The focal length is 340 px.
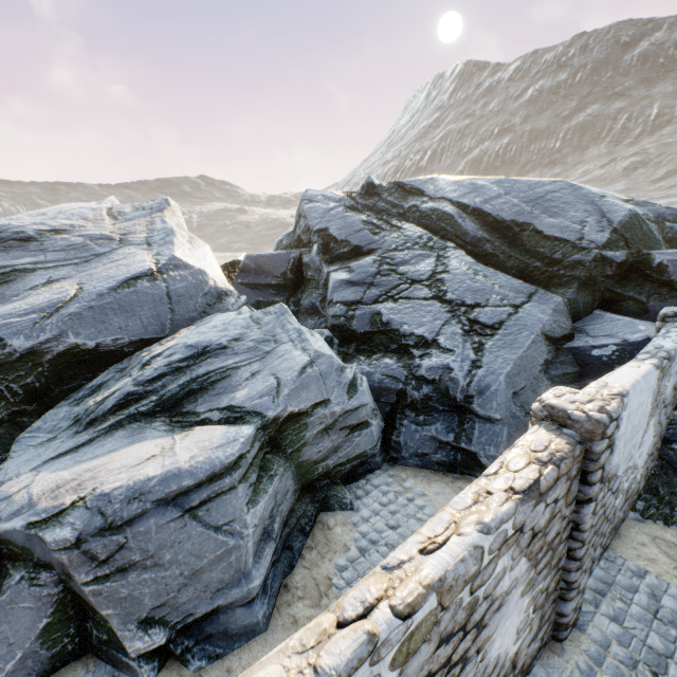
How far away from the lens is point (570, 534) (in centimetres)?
393

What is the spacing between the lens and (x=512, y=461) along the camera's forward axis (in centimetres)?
331

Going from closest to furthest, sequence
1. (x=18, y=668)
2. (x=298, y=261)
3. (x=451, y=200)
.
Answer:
(x=18, y=668), (x=451, y=200), (x=298, y=261)

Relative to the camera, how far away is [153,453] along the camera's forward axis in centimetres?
525

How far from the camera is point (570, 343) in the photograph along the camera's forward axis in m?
9.09

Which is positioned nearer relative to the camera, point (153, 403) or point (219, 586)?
point (219, 586)

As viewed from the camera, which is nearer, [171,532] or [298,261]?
[171,532]

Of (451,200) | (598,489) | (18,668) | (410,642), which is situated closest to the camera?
(410,642)

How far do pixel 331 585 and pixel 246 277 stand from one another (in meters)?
11.7

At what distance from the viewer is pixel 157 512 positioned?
178 inches

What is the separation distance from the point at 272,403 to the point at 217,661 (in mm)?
3419

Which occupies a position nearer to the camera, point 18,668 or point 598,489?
point 598,489

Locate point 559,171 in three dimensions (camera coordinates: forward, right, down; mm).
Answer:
(59250, 38605, -29162)

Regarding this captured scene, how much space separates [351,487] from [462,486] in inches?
92.6

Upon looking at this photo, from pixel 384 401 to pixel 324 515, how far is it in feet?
9.44

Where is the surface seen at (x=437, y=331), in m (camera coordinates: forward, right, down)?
(8.19, 2.39, -0.17)

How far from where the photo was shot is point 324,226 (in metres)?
12.6

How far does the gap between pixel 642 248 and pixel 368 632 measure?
13.5 m

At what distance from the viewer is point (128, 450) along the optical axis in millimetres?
5488

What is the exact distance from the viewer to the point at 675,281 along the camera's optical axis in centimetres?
883

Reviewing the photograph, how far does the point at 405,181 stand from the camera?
13.5 meters

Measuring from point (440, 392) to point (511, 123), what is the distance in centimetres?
8521

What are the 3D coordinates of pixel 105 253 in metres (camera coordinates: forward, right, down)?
(10.88, -7.49, -2.74)
